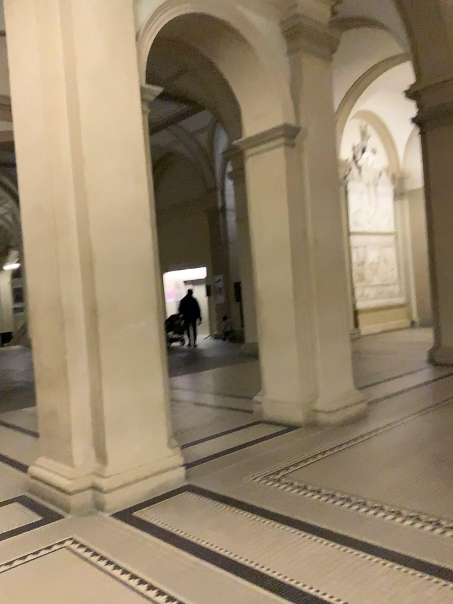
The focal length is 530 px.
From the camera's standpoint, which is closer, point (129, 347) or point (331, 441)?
point (129, 347)

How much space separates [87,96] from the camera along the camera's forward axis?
3.75 meters

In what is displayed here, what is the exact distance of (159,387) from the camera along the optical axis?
4.06 m

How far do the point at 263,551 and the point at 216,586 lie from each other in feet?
1.26

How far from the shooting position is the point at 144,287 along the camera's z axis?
4.00 metres

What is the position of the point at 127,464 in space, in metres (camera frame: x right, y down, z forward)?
(-0.72, 1.17, 3.84)

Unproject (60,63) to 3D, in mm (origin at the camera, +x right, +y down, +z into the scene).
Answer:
(-1187, -1699, 3760)

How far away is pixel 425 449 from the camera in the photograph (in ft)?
14.1

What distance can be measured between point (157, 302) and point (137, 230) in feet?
1.87

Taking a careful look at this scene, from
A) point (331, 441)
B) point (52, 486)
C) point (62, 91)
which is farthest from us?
point (331, 441)

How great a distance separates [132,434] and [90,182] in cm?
184

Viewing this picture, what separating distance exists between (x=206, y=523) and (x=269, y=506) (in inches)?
17.2

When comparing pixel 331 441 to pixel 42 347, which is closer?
pixel 42 347

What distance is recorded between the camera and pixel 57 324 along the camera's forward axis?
12.9 ft

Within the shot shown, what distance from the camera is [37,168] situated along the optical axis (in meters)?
3.84

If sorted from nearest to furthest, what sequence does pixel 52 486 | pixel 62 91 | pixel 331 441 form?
pixel 62 91, pixel 52 486, pixel 331 441

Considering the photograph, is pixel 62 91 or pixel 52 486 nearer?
pixel 62 91

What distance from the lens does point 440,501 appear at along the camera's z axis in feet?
11.0

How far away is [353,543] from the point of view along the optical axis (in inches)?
113

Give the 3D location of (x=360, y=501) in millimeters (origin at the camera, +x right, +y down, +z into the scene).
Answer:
(864, 1281, 3411)

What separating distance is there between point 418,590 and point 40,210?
130 inches

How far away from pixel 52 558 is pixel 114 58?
11.1 ft

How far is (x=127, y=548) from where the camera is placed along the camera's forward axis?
3030 mm
